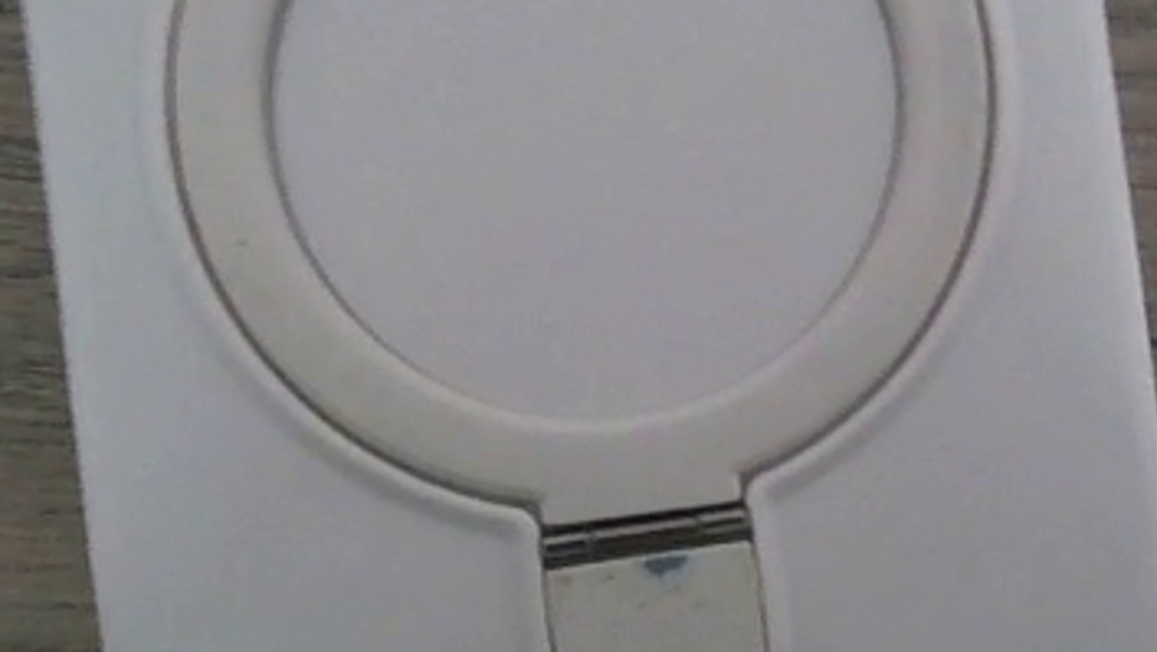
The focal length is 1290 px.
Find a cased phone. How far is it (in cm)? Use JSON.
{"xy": [604, 319], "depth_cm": 8.6}
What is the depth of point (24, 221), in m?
0.096
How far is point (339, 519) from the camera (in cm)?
8.4
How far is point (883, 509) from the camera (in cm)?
8.6
